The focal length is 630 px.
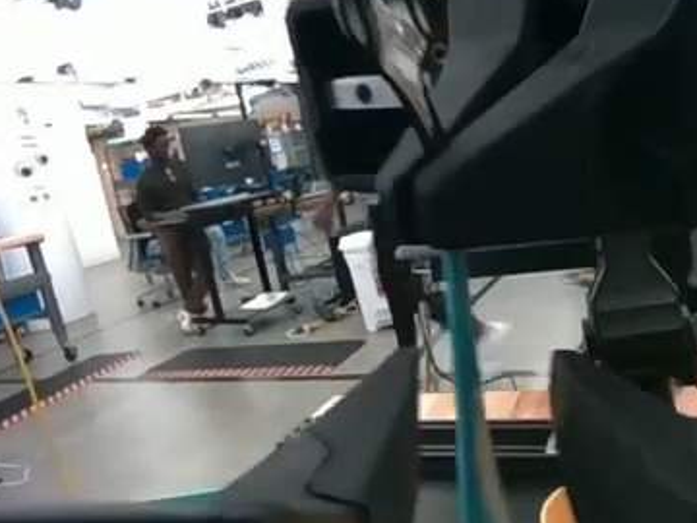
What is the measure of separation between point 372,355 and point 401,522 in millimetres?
3492

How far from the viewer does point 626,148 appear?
0.355ft

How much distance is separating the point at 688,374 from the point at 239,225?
191.57 inches

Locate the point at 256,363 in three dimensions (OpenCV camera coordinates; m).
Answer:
(-0.532, 0.606, 3.827)

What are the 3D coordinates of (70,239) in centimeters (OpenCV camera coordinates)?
(-218.5, -17.5, 529.9)

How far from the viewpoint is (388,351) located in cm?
351.3

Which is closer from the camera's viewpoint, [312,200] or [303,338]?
[303,338]

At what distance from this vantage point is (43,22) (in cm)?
493.7

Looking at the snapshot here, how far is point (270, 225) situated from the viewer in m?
4.930

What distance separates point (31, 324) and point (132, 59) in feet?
7.116

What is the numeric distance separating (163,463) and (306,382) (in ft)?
2.684

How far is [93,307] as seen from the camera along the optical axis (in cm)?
547.1

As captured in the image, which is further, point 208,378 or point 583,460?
point 208,378

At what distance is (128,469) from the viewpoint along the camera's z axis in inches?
111.17

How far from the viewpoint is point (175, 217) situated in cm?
454.1

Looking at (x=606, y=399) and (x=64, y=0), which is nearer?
(x=606, y=399)

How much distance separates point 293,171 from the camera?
4973 mm

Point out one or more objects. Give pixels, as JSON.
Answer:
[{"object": "teal handle", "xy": [459, 405]}]
